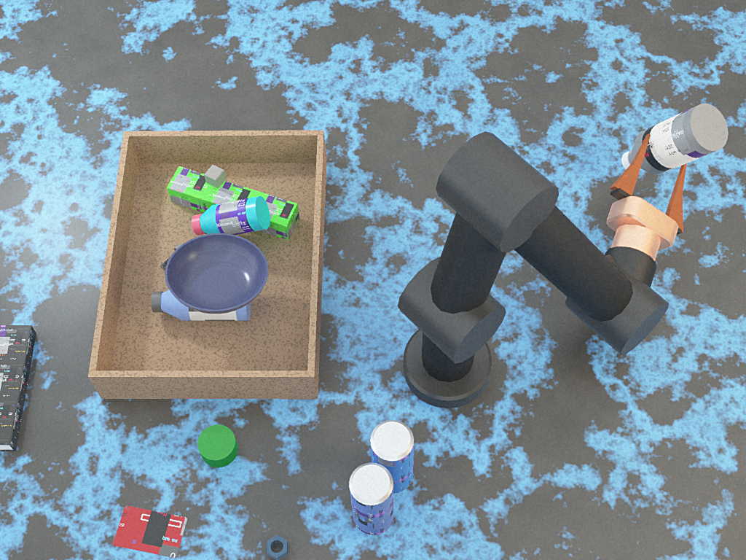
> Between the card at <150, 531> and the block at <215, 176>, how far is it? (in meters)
0.5 m
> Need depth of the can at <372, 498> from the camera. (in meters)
1.3 m
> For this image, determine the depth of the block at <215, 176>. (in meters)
1.6 m
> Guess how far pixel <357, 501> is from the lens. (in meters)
1.3 m
